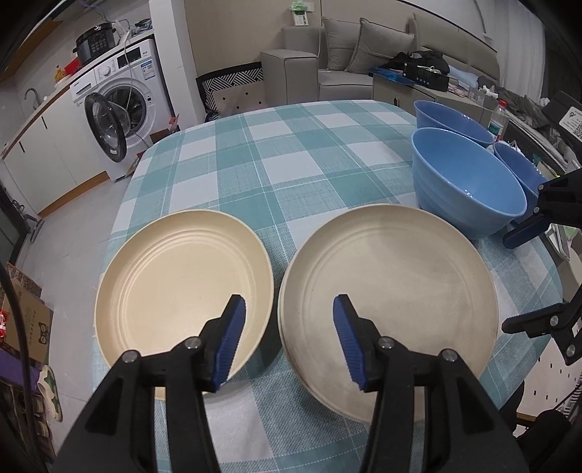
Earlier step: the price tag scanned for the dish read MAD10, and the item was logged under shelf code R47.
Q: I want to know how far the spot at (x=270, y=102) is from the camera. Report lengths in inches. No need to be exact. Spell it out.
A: Fifty-seven inches
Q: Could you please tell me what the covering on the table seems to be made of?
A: It seems to be made of woven fabric.
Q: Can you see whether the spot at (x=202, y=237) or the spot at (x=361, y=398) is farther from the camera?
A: The spot at (x=202, y=237)
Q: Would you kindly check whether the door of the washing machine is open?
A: Yes, it is open.
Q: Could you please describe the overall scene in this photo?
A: A table with a checked cloth stands in a home interior, holding a cream plate, a large beige dish and several blue bowls. Black gripper fingers reach in from the bottom and right edges. Behind the table are a washing machine, a grey sofa with cushions and some other household items.
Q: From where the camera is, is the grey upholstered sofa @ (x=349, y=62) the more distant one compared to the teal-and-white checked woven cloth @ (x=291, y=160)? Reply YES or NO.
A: YES
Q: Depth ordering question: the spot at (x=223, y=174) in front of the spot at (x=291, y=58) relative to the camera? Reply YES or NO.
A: YES
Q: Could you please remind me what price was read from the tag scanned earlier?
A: The price tag read MAD10.
